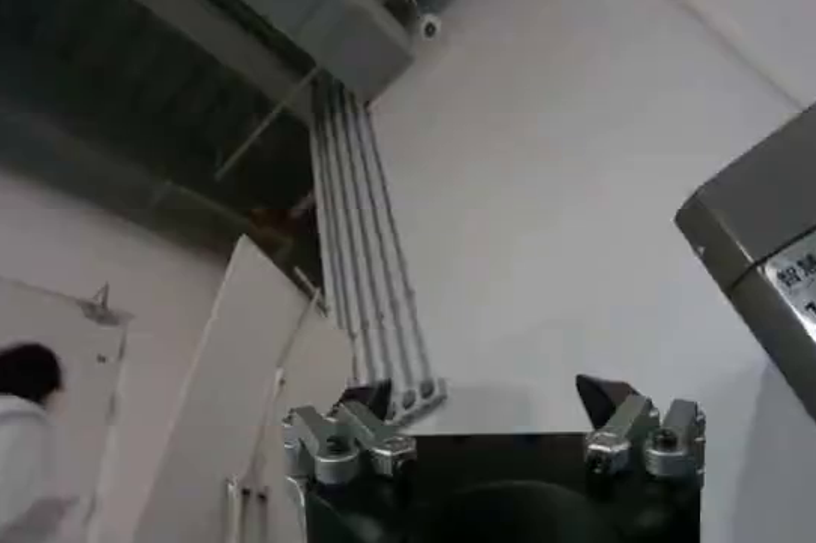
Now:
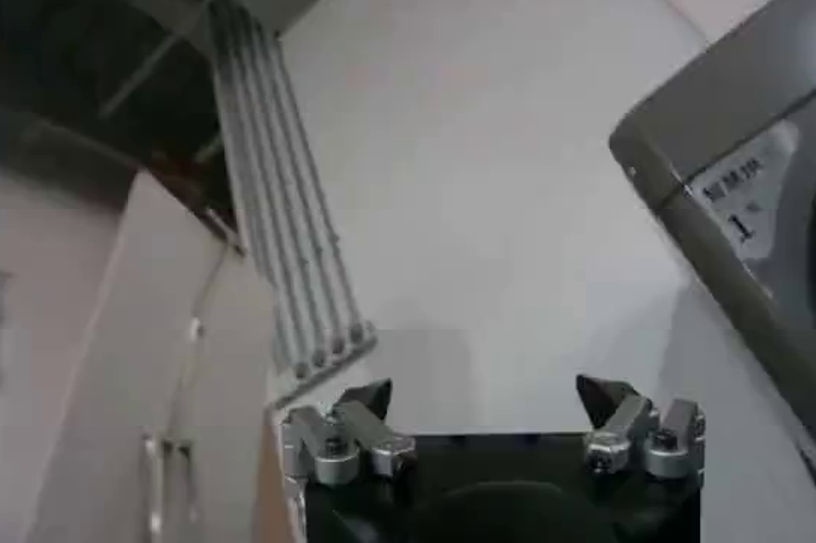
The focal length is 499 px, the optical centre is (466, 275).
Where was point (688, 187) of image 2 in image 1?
[761, 269]
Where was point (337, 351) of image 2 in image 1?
[408, 405]
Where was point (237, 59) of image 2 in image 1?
[331, 126]
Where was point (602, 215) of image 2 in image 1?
[680, 279]
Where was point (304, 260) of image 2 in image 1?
[381, 313]
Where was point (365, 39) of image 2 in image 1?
[447, 106]
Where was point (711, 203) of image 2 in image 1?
[786, 288]
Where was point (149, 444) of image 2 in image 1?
[231, 488]
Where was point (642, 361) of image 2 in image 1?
[721, 434]
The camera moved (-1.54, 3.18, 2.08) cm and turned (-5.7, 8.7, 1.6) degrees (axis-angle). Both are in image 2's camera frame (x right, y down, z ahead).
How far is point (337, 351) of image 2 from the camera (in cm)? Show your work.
Same point in image 1: (408, 405)
Lens distortion: small
Without the rotation = (408, 405) rotated by (5.7, -8.7, -1.6) degrees = (334, 359)
Shift in y = 359 - 351 = 8 px, too small to triangulate
Depth by eye ~ 185.9 cm
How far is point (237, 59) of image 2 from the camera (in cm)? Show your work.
Same point in image 1: (331, 126)
Lens distortion: small
Without the rotation = (331, 126) rotated by (5.7, -8.7, -1.6) degrees = (233, 65)
Shift in y = 65 - 59 = 6 px, too small to triangulate
Depth by eye ~ 292.9 cm
